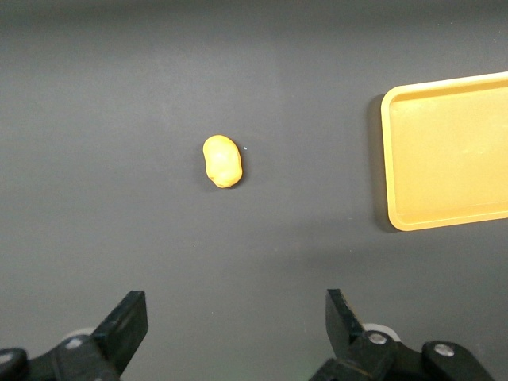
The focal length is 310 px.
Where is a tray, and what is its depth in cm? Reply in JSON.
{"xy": [445, 127], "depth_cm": 56.6}
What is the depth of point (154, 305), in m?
0.622
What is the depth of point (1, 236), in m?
0.600
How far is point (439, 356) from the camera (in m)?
0.094
